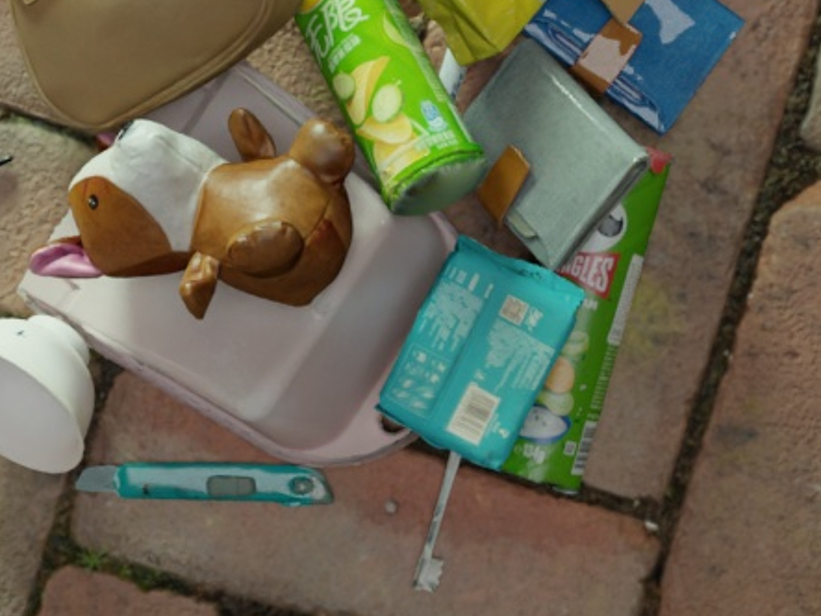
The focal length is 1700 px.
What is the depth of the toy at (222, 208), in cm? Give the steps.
Edge pixels: (31, 259), (343, 267)
Actual span ≈ 19.5 cm
Span in the image = sqrt((343 - 31)^2 + (267 - 259)^2) = 312 px
Depth = focal length * actual span / span in the image = 1700 * 19.5 / 312 = 106.2 cm
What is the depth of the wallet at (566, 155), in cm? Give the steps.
Edge pixels: (477, 94), (603, 219)
Actual span ≈ 11.8 cm
Span in the image = sqrt((603 - 477)^2 + (219 - 94)^2) = 177 px
Depth = focal length * actual span / span in the image = 1700 * 11.8 / 177 = 113.3 cm
